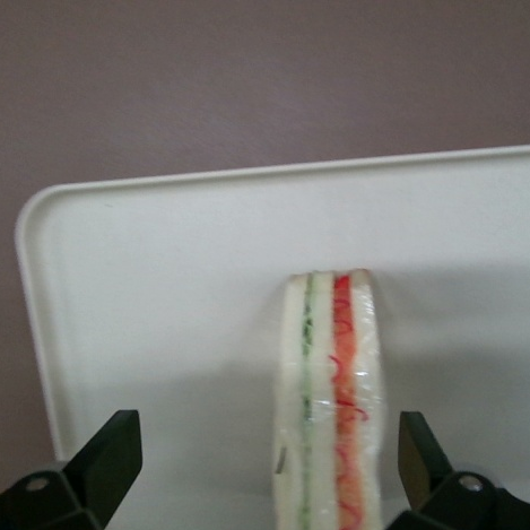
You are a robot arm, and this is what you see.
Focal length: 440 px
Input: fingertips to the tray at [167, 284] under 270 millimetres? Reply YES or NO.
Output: YES
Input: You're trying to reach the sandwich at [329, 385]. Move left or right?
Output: Hmm, right.
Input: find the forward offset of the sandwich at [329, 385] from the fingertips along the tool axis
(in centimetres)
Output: Roughly 3 centimetres.
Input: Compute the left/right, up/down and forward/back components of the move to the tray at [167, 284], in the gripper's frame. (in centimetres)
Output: Move the gripper 7 centimetres left, 3 centimetres up and 11 centimetres forward.
